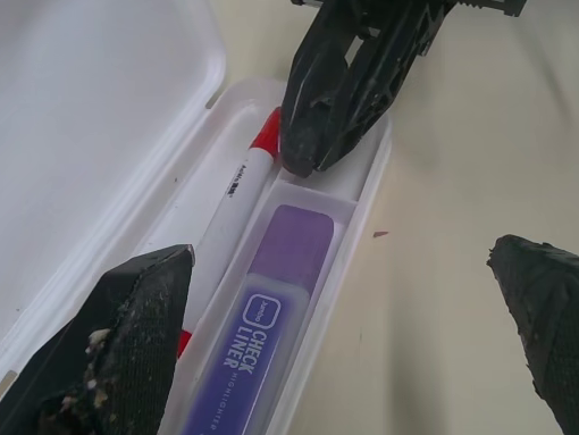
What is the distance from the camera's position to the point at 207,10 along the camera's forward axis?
8.28 inches

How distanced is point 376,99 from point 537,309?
0.12m

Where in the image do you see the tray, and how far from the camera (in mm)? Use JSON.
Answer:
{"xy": [370, 190], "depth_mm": 203}

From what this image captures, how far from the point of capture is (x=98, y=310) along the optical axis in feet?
0.23

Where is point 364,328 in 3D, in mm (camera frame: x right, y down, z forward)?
(29, 42, 170)

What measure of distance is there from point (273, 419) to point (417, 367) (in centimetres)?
5.4

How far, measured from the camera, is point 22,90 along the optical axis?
5.52 inches

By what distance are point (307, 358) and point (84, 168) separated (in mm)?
106

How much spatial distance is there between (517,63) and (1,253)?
263 mm

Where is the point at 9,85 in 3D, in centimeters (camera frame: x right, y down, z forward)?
(-8.3, -3.9, 13.7)

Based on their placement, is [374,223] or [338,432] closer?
[338,432]

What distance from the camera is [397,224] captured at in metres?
0.19

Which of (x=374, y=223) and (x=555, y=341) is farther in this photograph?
(x=374, y=223)

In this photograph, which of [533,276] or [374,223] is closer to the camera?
[533,276]

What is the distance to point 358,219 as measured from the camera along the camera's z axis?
19.5cm

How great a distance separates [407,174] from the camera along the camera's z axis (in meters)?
0.21

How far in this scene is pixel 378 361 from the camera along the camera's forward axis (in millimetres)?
162

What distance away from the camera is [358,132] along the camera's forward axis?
187mm
